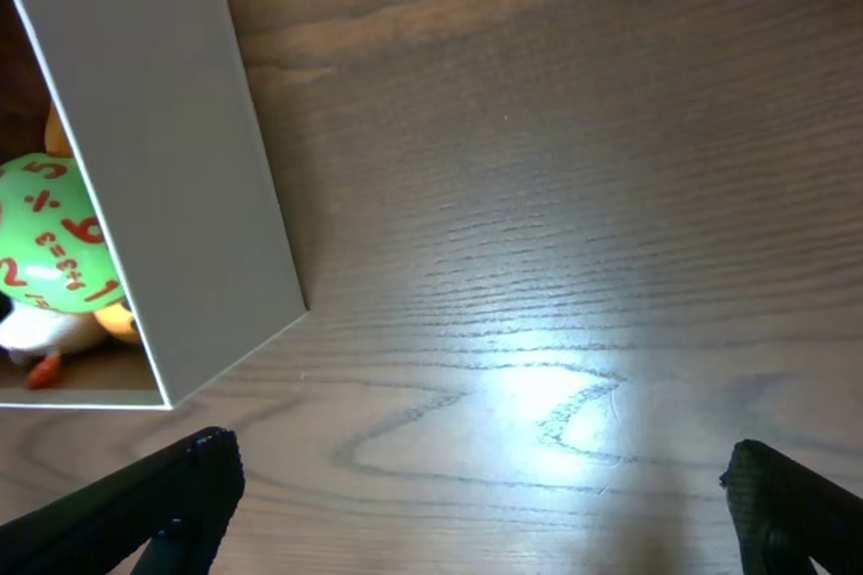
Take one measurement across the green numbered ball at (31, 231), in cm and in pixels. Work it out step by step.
Physical span ≈ 5.7 cm
Endpoints: (6, 162), (61, 311)
Apparent span = √((61 − 6)² + (311 − 162)²) = 159 px
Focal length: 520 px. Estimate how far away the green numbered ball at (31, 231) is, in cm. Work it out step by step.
Distance from the camera = focal length × physical span ÷ apparent span = 520 × 5.7 ÷ 159 = 18.6 cm
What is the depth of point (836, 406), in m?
0.245
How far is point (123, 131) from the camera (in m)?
0.197
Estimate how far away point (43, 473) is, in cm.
42.9
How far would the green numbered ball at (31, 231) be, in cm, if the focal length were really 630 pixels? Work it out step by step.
Distance from the camera = focal length × physical span ÷ apparent span = 630 × 5.7 ÷ 159 = 22.6 cm
